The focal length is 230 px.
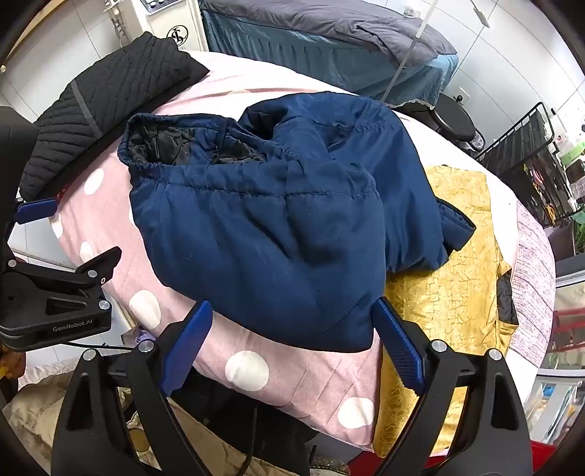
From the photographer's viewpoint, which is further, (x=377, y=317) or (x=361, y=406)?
(x=361, y=406)

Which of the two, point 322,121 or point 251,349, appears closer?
point 322,121

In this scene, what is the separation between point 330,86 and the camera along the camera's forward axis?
49.9cm

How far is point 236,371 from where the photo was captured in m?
0.304

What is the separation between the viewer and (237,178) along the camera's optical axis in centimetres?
16.0

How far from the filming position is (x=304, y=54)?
34.69 inches

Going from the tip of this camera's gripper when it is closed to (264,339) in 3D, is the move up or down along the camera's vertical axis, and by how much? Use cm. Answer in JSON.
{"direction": "down", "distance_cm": 12.5}

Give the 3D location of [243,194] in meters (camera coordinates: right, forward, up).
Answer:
(-0.034, 0.157, 0.030)

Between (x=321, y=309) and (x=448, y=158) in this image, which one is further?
(x=448, y=158)

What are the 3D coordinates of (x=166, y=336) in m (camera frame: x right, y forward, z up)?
(-0.054, 0.080, -0.043)

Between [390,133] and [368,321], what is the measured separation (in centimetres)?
29.2

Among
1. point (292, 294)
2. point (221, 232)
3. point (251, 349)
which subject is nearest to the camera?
point (292, 294)

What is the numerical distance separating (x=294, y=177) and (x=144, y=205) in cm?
24.2

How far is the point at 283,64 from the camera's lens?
1.038 meters

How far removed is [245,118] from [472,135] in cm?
119.8

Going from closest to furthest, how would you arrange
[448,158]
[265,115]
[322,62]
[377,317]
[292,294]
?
1. [377,317]
2. [292,294]
3. [265,115]
4. [448,158]
5. [322,62]

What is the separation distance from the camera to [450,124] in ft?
2.641

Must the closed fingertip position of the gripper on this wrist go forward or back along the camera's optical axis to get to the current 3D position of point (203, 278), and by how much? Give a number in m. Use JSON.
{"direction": "forward", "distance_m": 0.046}

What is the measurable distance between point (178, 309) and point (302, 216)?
30.6 cm

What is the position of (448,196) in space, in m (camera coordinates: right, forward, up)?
(0.287, 0.332, 0.072)

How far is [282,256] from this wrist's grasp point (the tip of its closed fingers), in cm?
2.9

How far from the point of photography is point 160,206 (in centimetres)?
23.4

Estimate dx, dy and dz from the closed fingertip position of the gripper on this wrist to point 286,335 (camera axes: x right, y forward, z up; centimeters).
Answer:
(-0.4, 0.8, -2.8)

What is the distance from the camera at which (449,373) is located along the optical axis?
55 millimetres

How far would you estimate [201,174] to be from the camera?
0.202 metres

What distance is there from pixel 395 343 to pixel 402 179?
24.4cm

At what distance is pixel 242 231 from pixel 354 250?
0.256 feet
